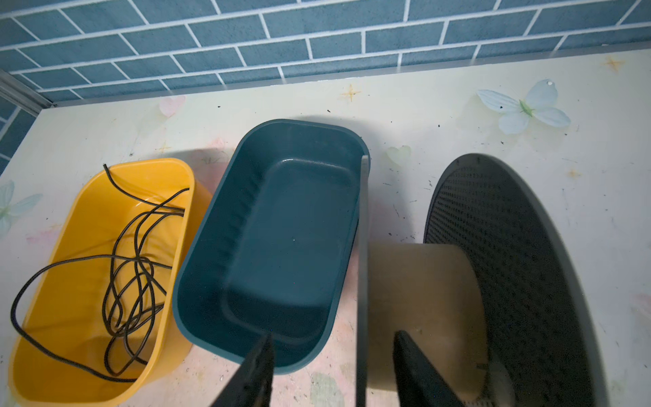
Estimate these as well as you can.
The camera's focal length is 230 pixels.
* **the grey perforated spool in-plane gripper correction:** right by 80 mm, then up by 35 mm
* **finger-to-blue tray at x=263, y=272 gap:** 211 mm
* **L/R of the yellow tray at x=64, y=323 w.r.t. gripper:** left
